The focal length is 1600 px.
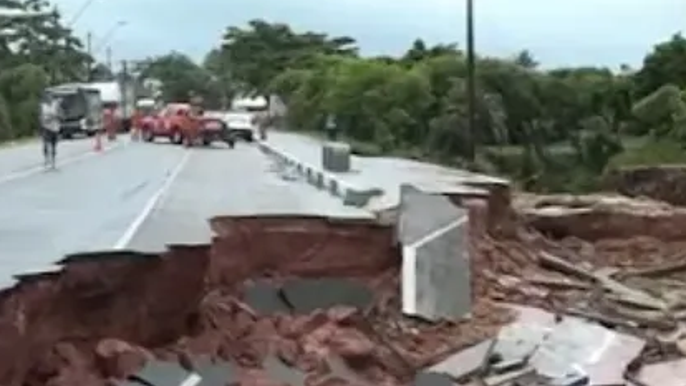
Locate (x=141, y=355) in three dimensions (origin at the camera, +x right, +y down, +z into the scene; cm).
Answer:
(-162, 131, 1312)

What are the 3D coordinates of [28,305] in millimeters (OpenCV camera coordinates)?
(-2499, 895, 12985)

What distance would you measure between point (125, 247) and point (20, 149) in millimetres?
46784

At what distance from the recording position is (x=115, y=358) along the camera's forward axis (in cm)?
1274

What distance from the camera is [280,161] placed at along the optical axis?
4019 cm

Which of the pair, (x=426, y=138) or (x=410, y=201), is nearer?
(x=410, y=201)

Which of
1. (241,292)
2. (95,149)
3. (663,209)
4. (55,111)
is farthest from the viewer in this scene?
(95,149)

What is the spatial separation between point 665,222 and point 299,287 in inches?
591

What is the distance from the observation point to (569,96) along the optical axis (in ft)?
212

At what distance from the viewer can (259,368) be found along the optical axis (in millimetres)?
14033

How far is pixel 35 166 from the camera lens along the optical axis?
4136 centimetres

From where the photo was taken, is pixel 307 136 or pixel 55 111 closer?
pixel 55 111

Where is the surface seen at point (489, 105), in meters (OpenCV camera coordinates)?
(5.67, -3.40, 61.58)

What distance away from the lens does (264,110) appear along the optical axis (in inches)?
3128

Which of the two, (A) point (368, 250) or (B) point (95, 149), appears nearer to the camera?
(A) point (368, 250)

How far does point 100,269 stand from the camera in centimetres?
1474

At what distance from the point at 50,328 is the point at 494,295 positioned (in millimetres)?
6944

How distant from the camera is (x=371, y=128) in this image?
6426 centimetres

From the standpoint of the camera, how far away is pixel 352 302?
657 inches

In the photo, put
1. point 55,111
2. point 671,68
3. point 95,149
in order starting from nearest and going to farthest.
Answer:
point 55,111 → point 95,149 → point 671,68

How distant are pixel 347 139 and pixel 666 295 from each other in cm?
4297

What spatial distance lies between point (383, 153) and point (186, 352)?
135ft

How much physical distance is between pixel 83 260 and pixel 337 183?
11803 millimetres
